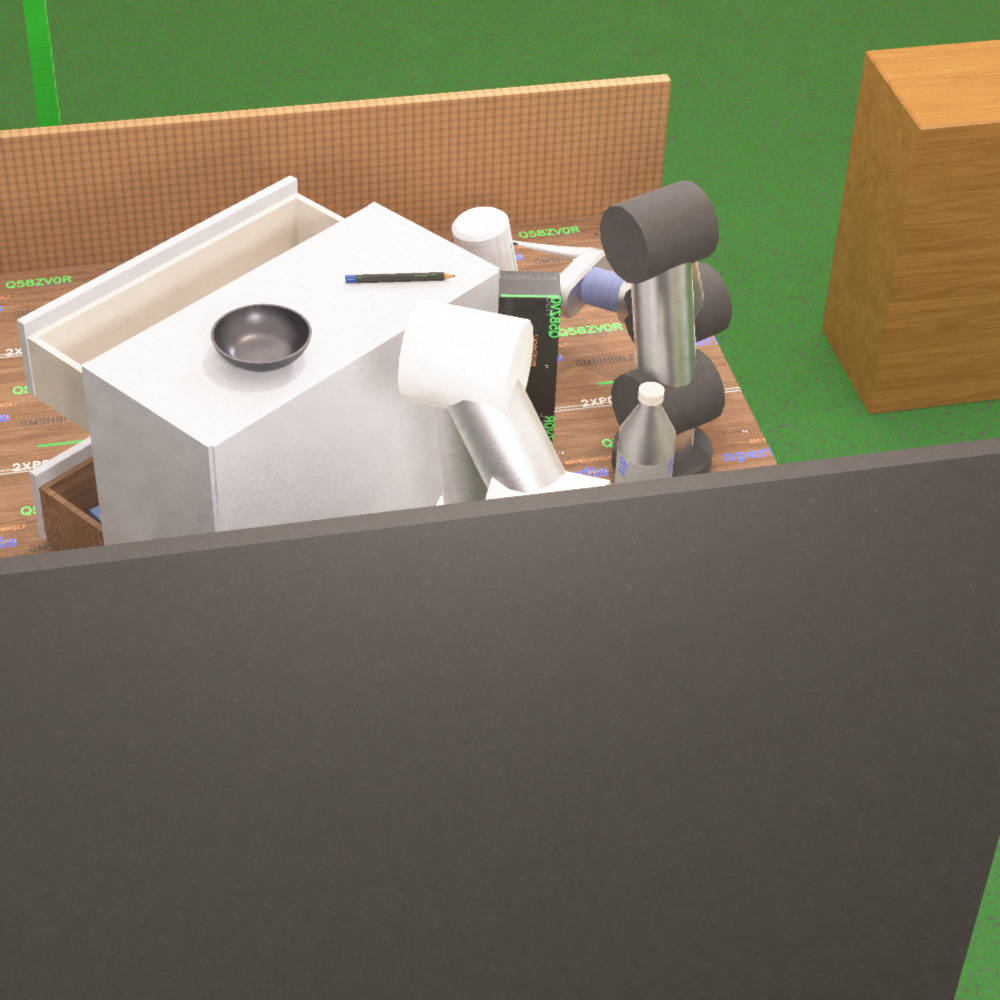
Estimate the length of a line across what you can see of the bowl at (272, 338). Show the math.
Actual span ~ 10.6 cm
Endpoints: (211, 338), (310, 338)
Span in pixels = 310 - 211 = 99 px
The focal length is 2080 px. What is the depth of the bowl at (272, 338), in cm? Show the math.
Distance = focal length * actual span / span in pixels = 2080 * 10.6 / 99 = 222.7 cm
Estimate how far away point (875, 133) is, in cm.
376.0
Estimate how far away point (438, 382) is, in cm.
204.6
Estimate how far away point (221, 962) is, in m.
2.020
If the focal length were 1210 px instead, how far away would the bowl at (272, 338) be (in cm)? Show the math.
Distance = focal length * actual span / span in pixels = 1210 * 10.6 / 99 = 129.6 cm
